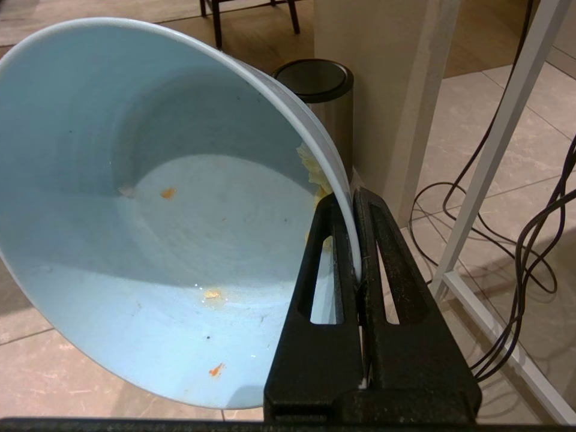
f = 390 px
- If you measured straight from the spot at (x=571, y=296) to the white stand at (x=503, y=120) with a ruler, what would you get?
- 60.0 cm
- Guess how far the white stand at (x=503, y=120) is from the lens.
- 46.2 cm
- depth from camera for the spot at (x=539, y=96)
- 134.6 cm
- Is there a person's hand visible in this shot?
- No, none visible.
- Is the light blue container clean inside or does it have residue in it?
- It has bits of food-like residue stuck inside.
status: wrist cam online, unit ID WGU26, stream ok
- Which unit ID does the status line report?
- The unit ID is WGU26.
- Order the spot at (x=494, y=398) and the spot at (x=464, y=128) by distance to the camera: which is closest?
- the spot at (x=494, y=398)
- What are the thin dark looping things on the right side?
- They are black cables hanging down to the floor.
